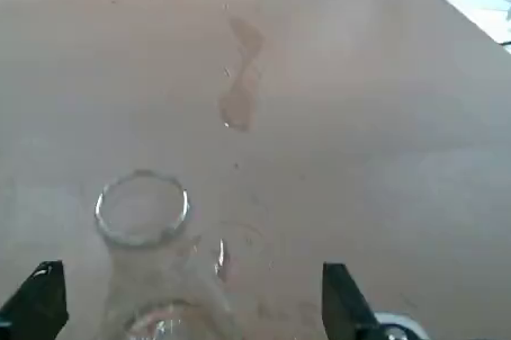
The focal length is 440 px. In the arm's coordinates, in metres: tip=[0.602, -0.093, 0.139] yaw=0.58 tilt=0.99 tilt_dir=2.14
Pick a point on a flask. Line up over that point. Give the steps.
Flask: at (153, 292)
Where the gripper would land: below the image
Gap right in the image ≈ -0.035 m
Gap up in the image ≈ 0.061 m
Image right, in the arm's axes = (cos(yaw), sin(yaw)) = (cos(0.58), sin(0.58)) = (0.836, 0.548)
Image up, in the arm's axes = (-sin(yaw), cos(yaw)) = (-0.548, 0.836)
Move = gap right × image right + gap up × image up = -0.035 × (0.836, 0.548) + 0.061 × (-0.548, 0.836) = (-0.063, 0.032) m
Goal = tip + move = (0.602, -0.093) + (-0.063, 0.032) = (0.539, -0.061) m
Distance to move = √((-0.063)² + 0.032²) = 0.071 m
Lined up before moving (within 0.02 m)? 0.071 ≥ 0.02, so no
